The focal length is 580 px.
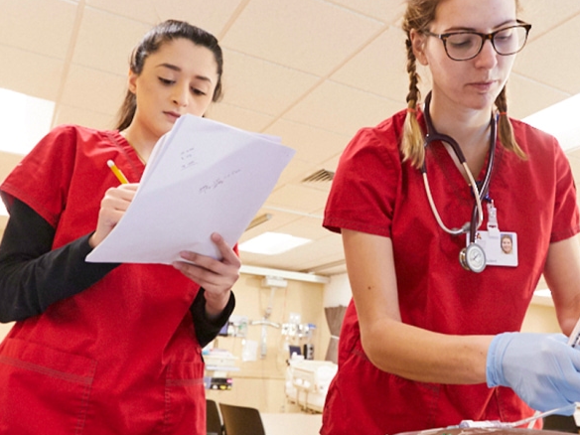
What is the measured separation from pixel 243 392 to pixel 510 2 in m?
8.36

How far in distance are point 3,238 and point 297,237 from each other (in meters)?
6.18

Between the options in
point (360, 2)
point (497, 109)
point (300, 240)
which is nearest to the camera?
point (497, 109)

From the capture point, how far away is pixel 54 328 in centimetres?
101

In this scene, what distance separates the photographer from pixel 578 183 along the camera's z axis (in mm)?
4509

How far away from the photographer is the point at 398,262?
3.47 ft

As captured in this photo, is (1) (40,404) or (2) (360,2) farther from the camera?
(2) (360,2)

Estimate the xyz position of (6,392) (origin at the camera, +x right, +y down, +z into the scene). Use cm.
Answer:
(-45, 28, 97)

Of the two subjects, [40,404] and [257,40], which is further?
[257,40]

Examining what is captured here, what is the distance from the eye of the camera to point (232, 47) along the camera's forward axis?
313 centimetres

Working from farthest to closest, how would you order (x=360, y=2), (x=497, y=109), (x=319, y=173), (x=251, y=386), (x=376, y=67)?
(x=251, y=386) > (x=319, y=173) > (x=376, y=67) > (x=360, y=2) > (x=497, y=109)

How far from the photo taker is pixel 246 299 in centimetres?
894

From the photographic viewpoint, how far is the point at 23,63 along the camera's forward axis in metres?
3.51

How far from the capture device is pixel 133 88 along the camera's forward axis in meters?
1.32

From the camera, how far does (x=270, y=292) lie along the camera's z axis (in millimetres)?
9070

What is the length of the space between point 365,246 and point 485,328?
0.84ft

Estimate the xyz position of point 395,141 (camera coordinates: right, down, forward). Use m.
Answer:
(0.21, -0.15, 1.12)

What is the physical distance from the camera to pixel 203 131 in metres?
0.82

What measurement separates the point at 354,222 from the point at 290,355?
8106mm

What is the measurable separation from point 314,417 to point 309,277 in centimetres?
518

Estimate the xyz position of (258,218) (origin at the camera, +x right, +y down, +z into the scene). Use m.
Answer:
(-0.34, 0.02, 6.45)

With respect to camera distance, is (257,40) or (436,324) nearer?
(436,324)

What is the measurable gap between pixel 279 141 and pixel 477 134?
48 cm
